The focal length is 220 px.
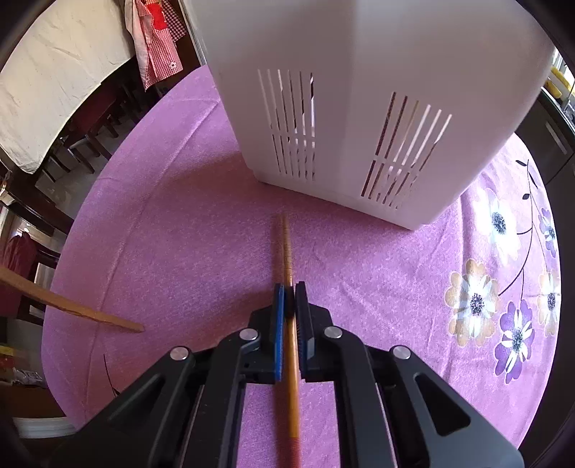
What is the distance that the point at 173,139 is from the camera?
204 mm

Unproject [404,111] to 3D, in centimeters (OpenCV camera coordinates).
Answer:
(4.4, -4.7, 6.3)

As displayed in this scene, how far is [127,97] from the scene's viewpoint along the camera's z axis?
1200 mm

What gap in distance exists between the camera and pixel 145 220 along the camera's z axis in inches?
6.53

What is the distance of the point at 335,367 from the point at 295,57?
0.361 feet

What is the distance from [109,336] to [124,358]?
1.03 inches

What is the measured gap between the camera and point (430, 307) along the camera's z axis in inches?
4.64

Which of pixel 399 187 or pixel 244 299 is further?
pixel 244 299

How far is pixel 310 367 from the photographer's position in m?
0.07

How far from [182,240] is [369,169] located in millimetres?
135

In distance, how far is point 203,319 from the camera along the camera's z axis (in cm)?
13.1

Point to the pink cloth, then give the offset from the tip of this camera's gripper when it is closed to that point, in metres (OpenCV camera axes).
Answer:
[180, 216], offset (-0.085, -0.053, 0.033)

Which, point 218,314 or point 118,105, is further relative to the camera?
point 118,105

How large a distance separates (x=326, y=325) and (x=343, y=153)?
80 millimetres

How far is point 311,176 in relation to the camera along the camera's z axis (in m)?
0.13

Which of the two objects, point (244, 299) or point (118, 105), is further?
point (118, 105)

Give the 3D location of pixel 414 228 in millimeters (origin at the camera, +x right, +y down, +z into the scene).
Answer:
(88, -6, 134)

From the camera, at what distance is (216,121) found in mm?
205
